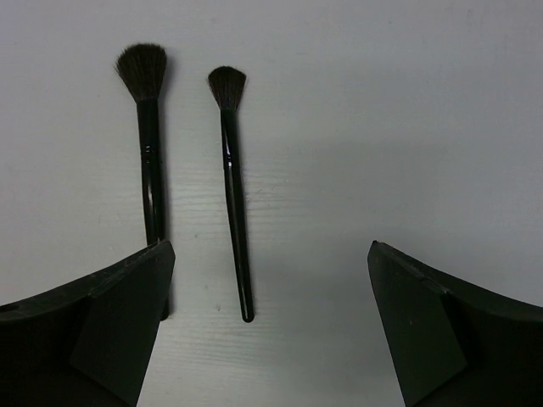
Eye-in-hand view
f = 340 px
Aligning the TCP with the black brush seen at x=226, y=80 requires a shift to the left.
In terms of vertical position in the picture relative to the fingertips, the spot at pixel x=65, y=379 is further down.
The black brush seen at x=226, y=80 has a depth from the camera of 228mm.
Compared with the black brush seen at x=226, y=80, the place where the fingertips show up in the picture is lower.
